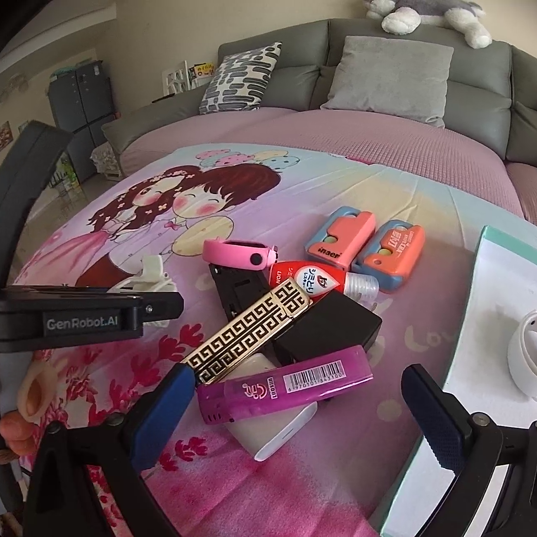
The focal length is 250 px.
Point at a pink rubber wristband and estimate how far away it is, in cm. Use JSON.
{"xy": [238, 254], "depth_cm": 16.7}
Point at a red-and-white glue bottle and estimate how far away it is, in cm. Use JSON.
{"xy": [317, 281], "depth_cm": 17.0}
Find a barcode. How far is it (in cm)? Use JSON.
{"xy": [288, 386], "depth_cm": 10.3}
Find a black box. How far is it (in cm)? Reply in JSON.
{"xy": [327, 326], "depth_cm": 13.5}
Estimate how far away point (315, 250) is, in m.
0.187
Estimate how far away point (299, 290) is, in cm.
14.1
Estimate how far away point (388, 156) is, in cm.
37.6
